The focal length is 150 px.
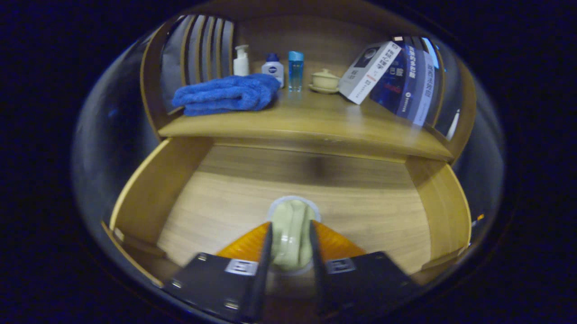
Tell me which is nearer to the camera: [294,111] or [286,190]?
[294,111]

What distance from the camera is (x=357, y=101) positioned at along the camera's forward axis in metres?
0.276

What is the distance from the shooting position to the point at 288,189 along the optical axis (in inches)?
9.71

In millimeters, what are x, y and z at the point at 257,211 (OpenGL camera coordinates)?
(-53, -76, -213)

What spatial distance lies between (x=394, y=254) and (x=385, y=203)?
0.367ft

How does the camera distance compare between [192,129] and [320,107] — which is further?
[320,107]

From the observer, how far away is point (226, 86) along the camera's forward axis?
6.63 inches

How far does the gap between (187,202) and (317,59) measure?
21.42 inches

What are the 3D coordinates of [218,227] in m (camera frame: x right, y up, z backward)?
(-0.110, -0.102, -0.185)

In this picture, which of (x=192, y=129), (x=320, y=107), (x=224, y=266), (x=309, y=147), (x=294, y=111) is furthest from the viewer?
(x=309, y=147)

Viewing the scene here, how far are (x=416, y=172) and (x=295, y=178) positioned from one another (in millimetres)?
275

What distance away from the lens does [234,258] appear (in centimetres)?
7.2

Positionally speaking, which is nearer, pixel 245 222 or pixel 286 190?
pixel 245 222

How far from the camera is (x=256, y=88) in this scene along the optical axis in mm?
175

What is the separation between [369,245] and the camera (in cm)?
16.7

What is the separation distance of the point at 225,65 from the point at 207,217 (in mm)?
455

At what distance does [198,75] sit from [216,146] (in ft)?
0.699

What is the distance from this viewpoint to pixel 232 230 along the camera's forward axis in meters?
0.184

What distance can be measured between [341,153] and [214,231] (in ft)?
0.989

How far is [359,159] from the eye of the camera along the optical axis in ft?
1.035

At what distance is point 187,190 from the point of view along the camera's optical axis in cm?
23.1

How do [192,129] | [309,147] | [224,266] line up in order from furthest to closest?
[309,147], [192,129], [224,266]

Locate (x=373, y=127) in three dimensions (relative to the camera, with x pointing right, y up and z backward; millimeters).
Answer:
(120, 70, -188)
